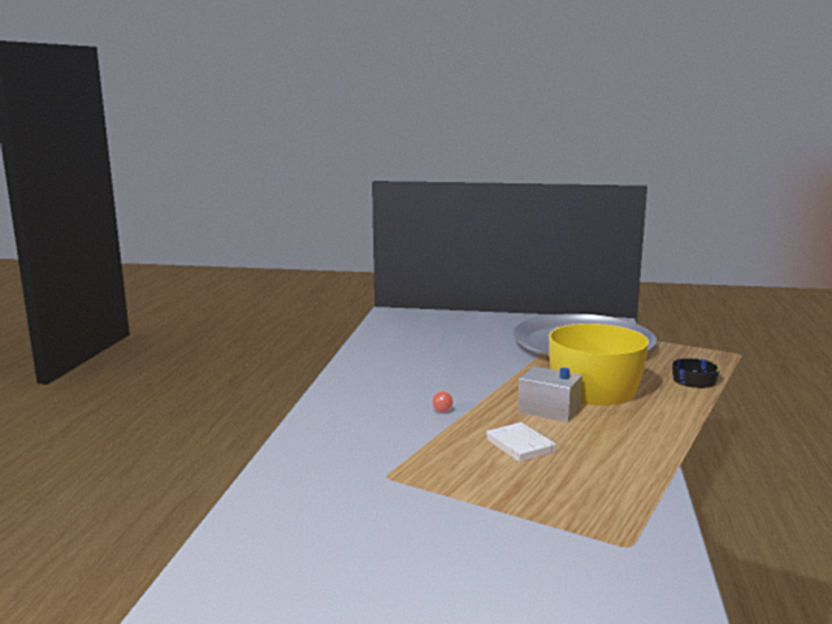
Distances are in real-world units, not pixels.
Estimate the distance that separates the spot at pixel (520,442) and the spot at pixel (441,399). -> Around 6 inches.
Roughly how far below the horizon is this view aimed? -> Around 17 degrees.
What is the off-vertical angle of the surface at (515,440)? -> Around 89 degrees.
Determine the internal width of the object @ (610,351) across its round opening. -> Around 5 inches.
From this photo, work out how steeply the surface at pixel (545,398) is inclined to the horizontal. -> Around 90 degrees.
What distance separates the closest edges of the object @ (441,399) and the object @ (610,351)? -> Around 6 inches.
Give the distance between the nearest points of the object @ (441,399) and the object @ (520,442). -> Around 3 inches.
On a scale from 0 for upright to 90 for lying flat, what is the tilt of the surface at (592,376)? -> Around 7 degrees.
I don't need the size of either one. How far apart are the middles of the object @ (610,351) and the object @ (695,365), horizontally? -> Around 6 inches.
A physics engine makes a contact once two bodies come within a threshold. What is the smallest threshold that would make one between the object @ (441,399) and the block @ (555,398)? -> Around 3 inches.
